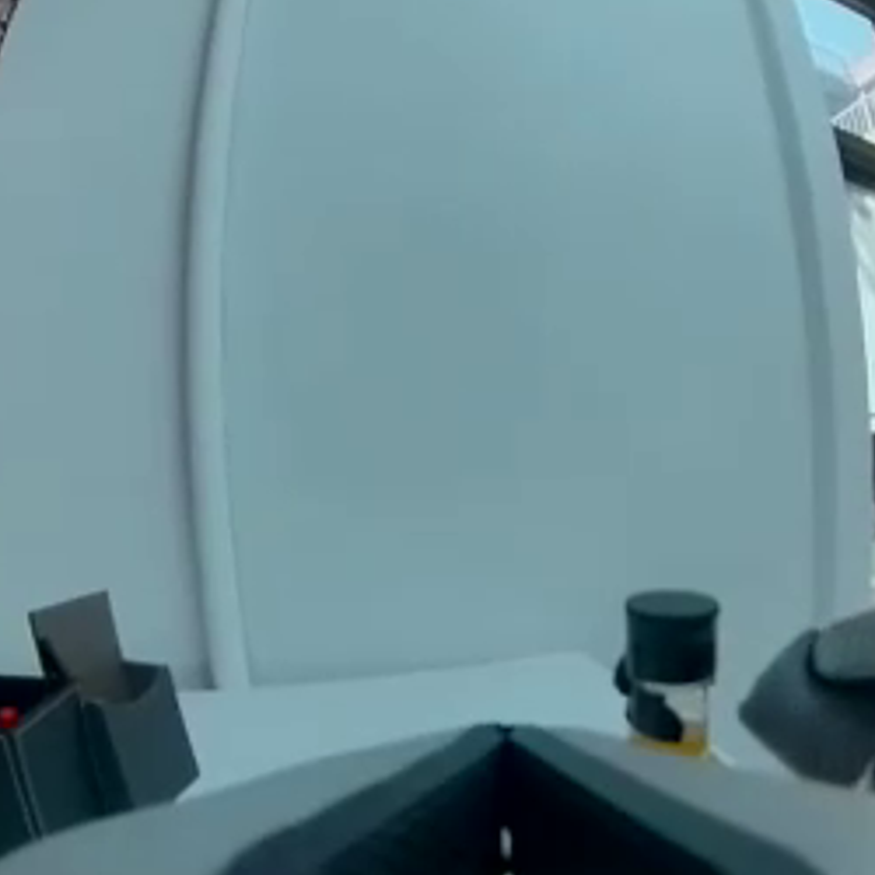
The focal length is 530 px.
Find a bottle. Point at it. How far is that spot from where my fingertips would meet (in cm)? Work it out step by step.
Where the fingertips would meet: at (512, 709), depth ≈ 11.0 cm
Bottle: at (663, 673), depth ≈ 16.2 cm
Ahead = object depth - fingertip depth = 16.2 - 11.0 = 5.2 cm
Right of the fingertips ≈ 5.3 cm
Down from the fingertips ≈ 1.5 cm
Straight-line distance = √(ahead² + right² + down²) = √(5.2² + 5.3² + 1.5²) = 7.6 cm
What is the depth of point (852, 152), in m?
1.020
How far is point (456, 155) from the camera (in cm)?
62.1
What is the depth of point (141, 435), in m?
0.546
